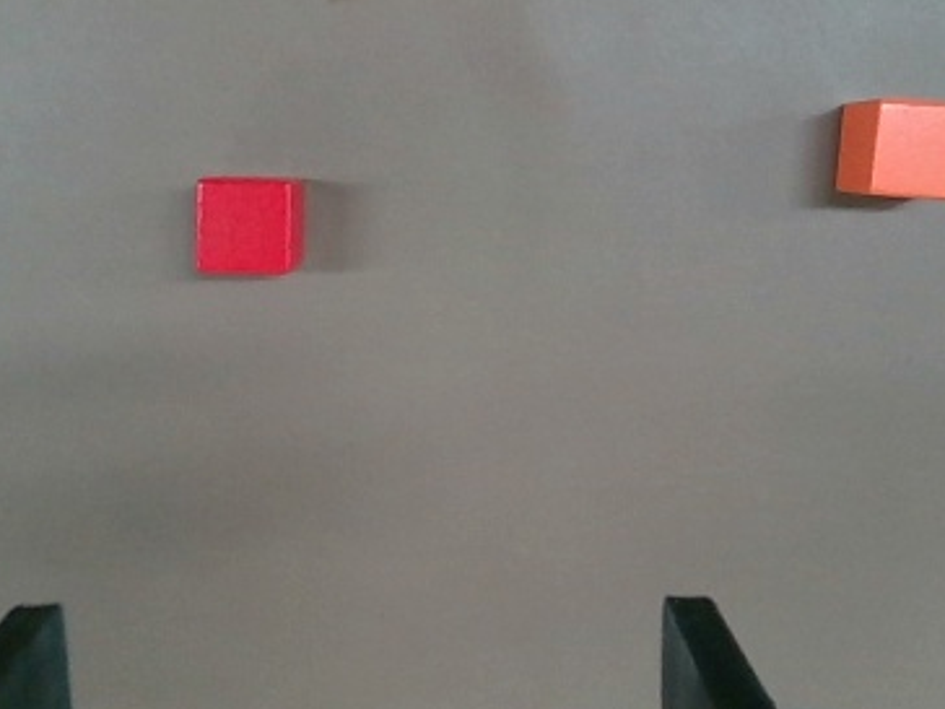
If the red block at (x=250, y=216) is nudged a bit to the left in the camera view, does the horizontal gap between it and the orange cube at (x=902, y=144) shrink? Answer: No
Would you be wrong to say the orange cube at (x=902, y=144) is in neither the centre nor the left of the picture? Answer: No
